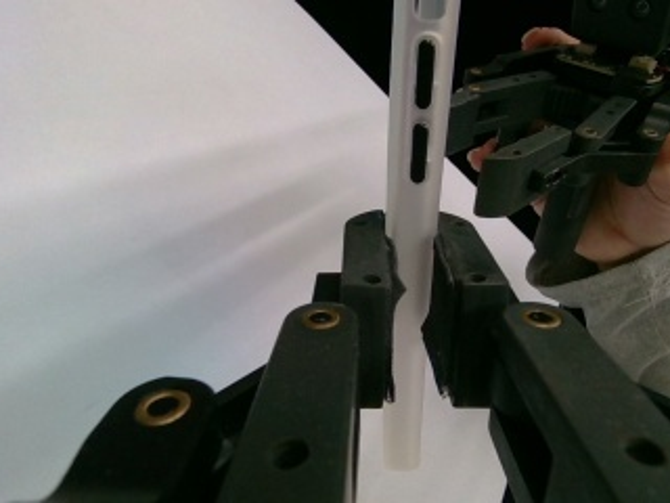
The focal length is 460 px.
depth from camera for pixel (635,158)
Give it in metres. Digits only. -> 0.157
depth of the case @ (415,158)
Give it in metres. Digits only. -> 0.095
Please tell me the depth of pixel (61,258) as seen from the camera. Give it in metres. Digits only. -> 0.227
